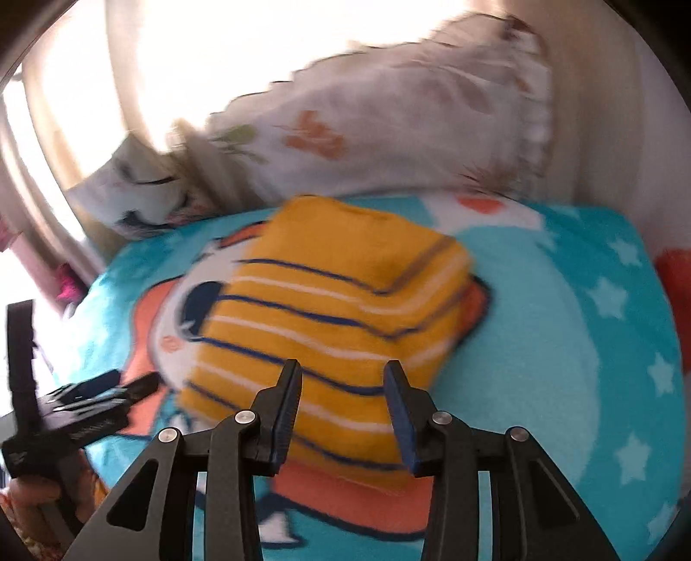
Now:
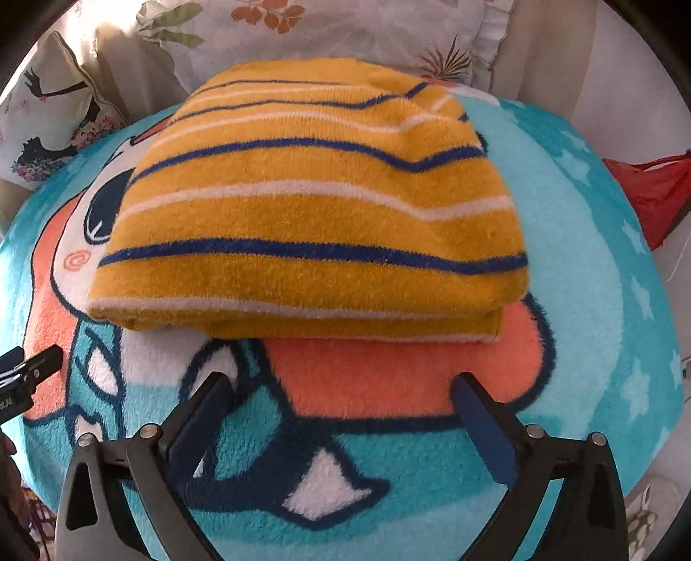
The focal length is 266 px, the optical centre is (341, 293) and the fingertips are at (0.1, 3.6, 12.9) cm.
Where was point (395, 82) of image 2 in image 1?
[392, 263]
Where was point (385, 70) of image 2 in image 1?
[395, 240]
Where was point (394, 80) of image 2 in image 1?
[391, 261]
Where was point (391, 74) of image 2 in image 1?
[395, 249]
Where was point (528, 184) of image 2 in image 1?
[535, 342]
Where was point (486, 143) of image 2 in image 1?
[496, 299]
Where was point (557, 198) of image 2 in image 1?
[563, 355]
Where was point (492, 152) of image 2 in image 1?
[497, 311]
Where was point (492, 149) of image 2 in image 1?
[499, 306]
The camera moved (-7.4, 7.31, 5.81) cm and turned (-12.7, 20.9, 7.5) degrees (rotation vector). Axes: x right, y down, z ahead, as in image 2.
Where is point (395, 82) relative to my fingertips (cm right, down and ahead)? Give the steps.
Match in image 1: (392, 263)
Lens distortion: too large to triangulate
Estimated depth ≈ 13.8 cm
Right of the camera ≈ 3.8 cm
Down from the camera ≈ -14.7 cm
From the fingertips = (right, down, depth) − fingertips = (3.8, -14.7, 13.8) − (0.1, 3.6, 12.9) = (3.7, -18.3, 0.9) cm
Between the fingers? no
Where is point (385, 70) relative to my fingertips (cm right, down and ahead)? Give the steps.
Match in image 1: (395, 240)
Lens distortion: too large to triangulate
Estimated depth ≈ 14.2 cm
Right of the camera ≈ 3.3 cm
Down from the camera ≈ -16.4 cm
From the fingertips = (right, down, depth) − fingertips = (3.3, -16.4, 14.2) − (0.1, 3.6, 12.9) = (3.2, -20.0, 1.3) cm
Between the fingers? no
